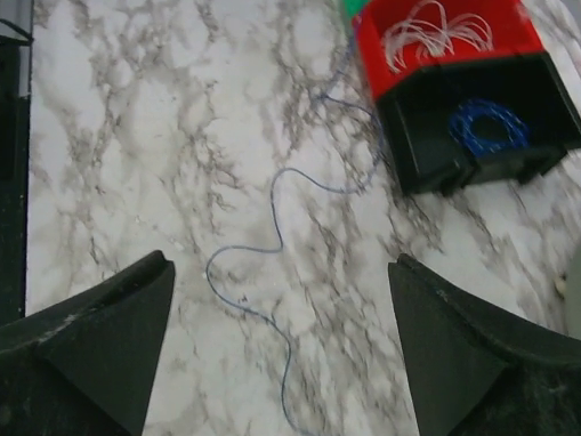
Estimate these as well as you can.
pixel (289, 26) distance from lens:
23 inches
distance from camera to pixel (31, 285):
18 inches
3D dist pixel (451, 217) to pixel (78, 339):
17 inches
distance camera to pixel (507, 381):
3 inches
